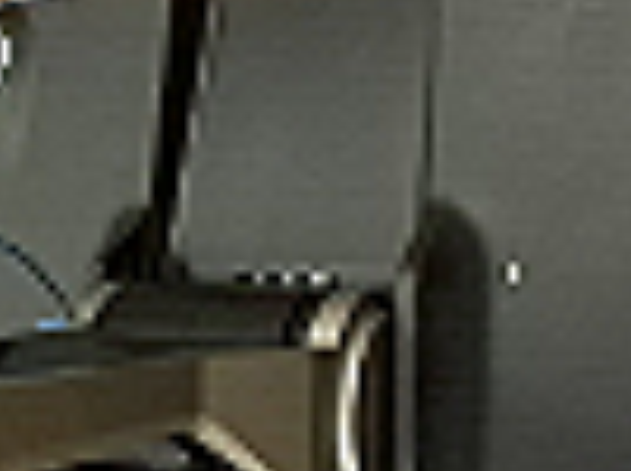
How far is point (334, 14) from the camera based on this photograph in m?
0.582

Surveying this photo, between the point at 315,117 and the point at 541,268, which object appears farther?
the point at 315,117

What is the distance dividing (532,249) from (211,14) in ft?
0.983

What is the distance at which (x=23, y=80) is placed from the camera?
63.9cm

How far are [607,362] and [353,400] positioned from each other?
0.127 m

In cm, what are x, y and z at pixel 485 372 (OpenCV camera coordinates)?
(8.5, 7.0, 45.2)

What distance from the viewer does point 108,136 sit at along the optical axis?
593 millimetres

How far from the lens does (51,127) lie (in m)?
0.619

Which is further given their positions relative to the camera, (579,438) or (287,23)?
(287,23)

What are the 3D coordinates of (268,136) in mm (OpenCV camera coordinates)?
(-33, -68, 581)

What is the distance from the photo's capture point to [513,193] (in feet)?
1.528

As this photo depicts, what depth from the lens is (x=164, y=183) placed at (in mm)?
581

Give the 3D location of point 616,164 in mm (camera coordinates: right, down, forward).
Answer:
(148, -35, 451)

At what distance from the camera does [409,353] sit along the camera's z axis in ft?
1.439

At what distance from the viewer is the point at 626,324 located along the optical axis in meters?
0.437

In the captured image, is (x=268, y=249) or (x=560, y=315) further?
(x=268, y=249)

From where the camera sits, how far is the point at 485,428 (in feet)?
1.469

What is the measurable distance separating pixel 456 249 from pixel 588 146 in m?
0.083

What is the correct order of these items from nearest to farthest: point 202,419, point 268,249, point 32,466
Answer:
point 32,466 → point 202,419 → point 268,249

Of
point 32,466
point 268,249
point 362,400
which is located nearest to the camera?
point 32,466

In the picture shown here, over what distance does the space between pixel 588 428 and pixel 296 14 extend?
1.082 ft

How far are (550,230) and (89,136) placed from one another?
325 mm

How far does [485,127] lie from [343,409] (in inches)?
6.98
